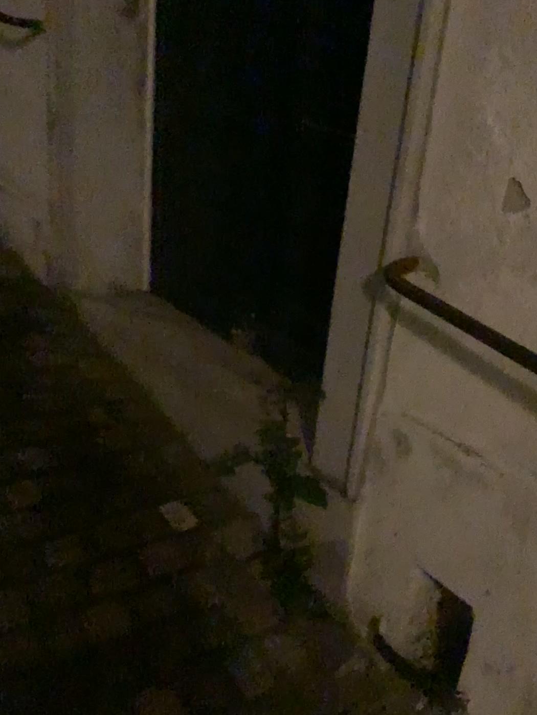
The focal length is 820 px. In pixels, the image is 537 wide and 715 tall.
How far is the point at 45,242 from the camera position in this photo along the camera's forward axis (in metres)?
2.52

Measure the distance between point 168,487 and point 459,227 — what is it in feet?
3.18

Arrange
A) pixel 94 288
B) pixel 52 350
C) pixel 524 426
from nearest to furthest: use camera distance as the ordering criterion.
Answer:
1. pixel 524 426
2. pixel 52 350
3. pixel 94 288

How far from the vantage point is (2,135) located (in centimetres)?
270

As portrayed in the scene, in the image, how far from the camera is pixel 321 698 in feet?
4.90

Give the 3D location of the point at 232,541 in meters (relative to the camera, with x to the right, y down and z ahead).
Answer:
(-0.08, 0.40, 1.79)

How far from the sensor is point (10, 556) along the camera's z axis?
1.63 meters

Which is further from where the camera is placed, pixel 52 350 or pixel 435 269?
pixel 52 350

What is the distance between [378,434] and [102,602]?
63cm

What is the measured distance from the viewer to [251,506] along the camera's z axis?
184 cm

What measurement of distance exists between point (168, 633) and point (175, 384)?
66 cm

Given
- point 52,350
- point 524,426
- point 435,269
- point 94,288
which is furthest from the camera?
point 94,288

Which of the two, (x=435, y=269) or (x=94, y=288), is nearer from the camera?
(x=435, y=269)

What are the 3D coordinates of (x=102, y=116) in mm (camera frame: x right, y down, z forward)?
(-460, -669, 2302)

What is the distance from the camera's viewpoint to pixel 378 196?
4.50 ft

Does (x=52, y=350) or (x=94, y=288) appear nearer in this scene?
(x=52, y=350)

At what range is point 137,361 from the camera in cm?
216

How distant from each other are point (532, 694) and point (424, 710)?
0.87 feet

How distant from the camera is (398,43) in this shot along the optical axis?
126cm

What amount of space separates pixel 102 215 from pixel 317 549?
49.6 inches

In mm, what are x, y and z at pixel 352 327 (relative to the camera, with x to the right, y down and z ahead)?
(151, -55, 1486)

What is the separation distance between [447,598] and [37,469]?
0.97 meters

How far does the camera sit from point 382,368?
1.46 m
